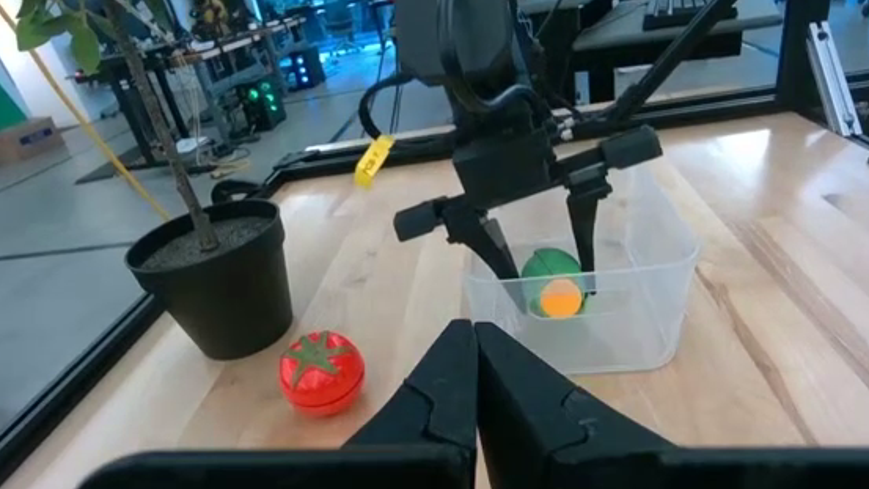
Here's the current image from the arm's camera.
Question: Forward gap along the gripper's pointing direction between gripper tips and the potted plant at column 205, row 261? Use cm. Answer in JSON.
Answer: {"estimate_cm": 23.4}

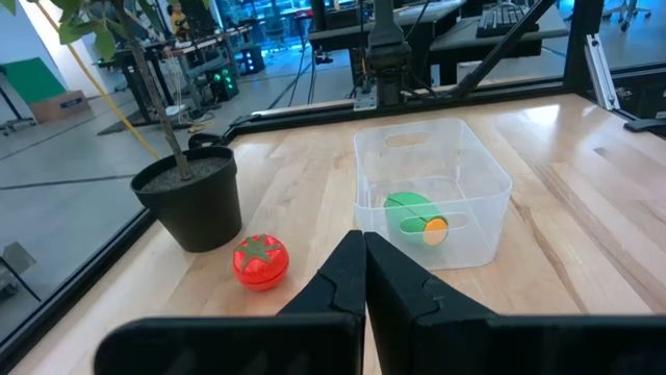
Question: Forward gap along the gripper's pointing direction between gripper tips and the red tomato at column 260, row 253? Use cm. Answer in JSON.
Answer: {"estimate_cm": 18.6}

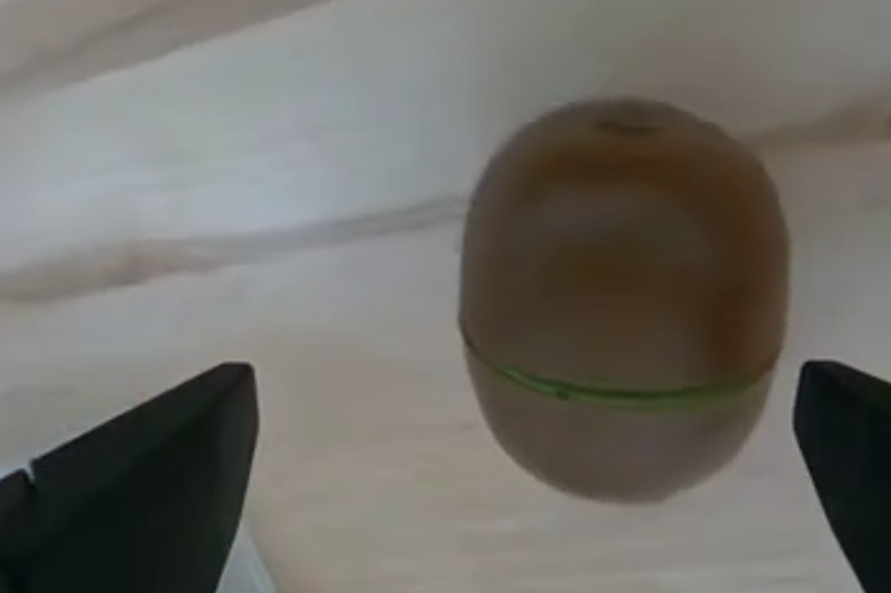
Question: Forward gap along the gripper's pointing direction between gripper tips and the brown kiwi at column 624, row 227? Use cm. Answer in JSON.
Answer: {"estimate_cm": 1.5}

